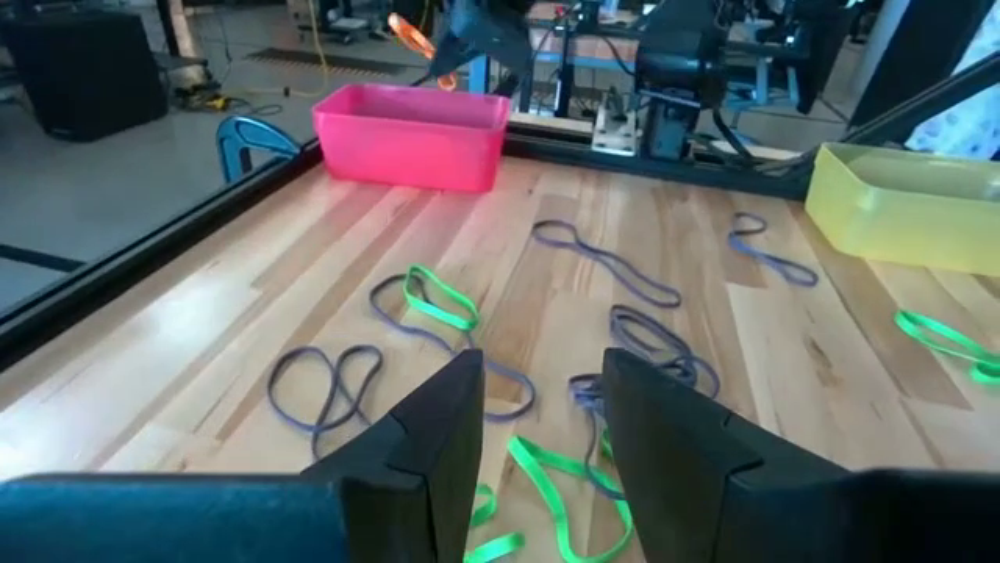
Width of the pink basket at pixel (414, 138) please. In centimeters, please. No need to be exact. ~18 cm
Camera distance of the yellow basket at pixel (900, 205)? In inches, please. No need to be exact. ~16 in
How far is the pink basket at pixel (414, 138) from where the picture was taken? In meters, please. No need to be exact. ~0.47 m
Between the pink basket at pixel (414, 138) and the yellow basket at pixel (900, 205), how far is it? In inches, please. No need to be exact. ~17 in
